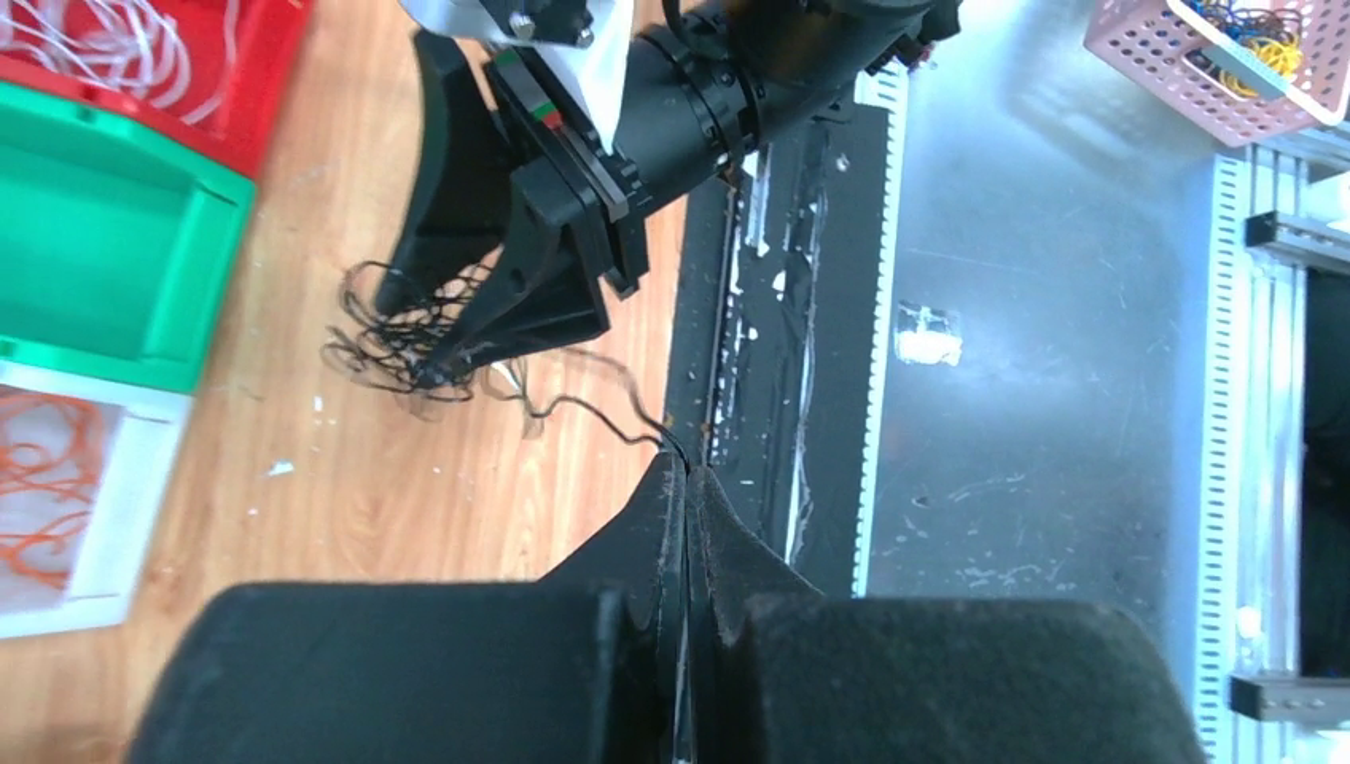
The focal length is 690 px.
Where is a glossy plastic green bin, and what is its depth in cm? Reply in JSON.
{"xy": [124, 210], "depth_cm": 38.0}
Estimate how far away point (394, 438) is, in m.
0.418
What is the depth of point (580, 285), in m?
0.256
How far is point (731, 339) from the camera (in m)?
0.489
